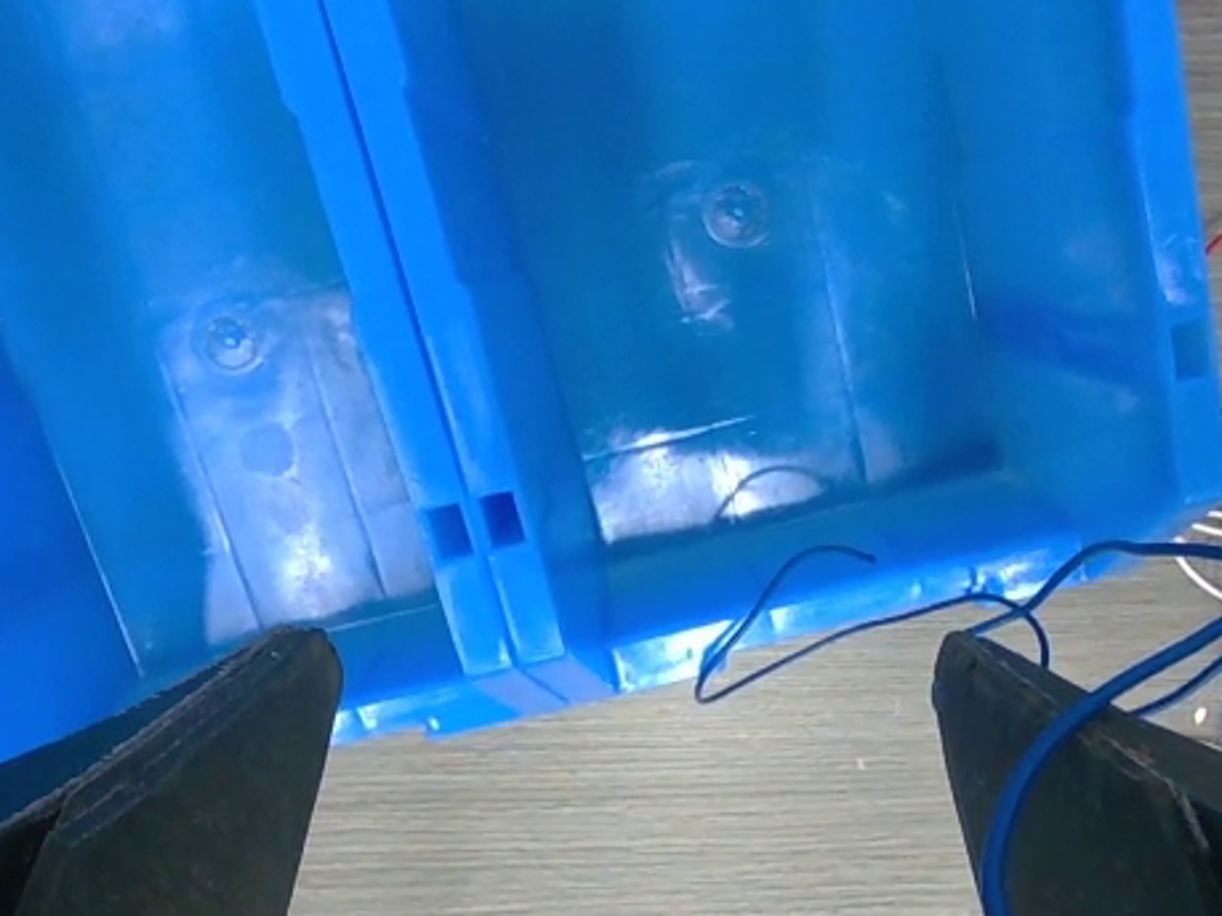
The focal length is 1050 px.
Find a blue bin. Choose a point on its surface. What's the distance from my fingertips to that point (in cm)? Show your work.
Where the fingertips would meet: pixel (634, 648), depth: about 14.9 cm
Blue bin: pixel (781, 179), depth: about 29.6 cm
Forward = object depth - fingertip depth = 29.6 - 14.9 = 14.7 cm
Right of the fingertips: about 3.8 cm
Down from the fingertips: about -11.5 cm
Total distance = sqrt(forward^2 + right^2 + down^2) = sqrt(14.7^2 + 3.8^2 + (-11.5)^2) = 19.0 cm
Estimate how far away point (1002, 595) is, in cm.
27.3
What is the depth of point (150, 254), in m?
0.296
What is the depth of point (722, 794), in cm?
34.8
